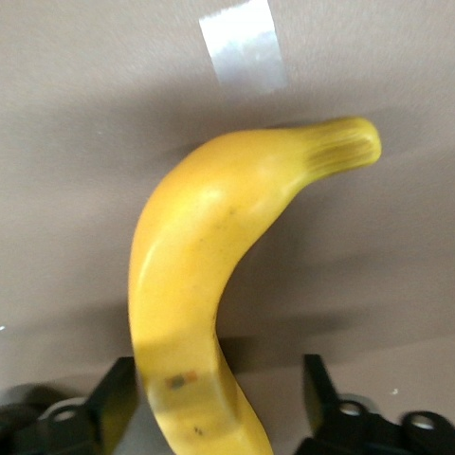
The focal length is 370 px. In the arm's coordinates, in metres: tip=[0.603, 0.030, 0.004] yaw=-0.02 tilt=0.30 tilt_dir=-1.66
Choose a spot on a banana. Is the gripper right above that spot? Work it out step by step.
Banana: pixel (209, 209)
Where the gripper would land: (220, 370)
Gap right in the image ≈ 0.000 m
Gap up in the image ≈ 0.082 m
Image right, in the arm's axes = (cos(yaw), sin(yaw)) = (cos(-0.02), sin(-0.02)) = (1.000, -0.020)
Image up, in the arm's axes = (-sin(yaw), cos(yaw)) = (0.020, 1.000)
Move = gap right × image right + gap up × image up = 0.000 × (1.000, -0.020) + 0.082 × (0.020, 1.000) = (0.002, 0.082) m
Target = tip + move = (0.603, 0.030) + (0.002, 0.082) = (0.605, 0.112) m
Distance to move = √(0.002² + 0.082²) = 0.082 m
Lined up (within 0.02 m)? 0.082 ≥ 0.02, so no
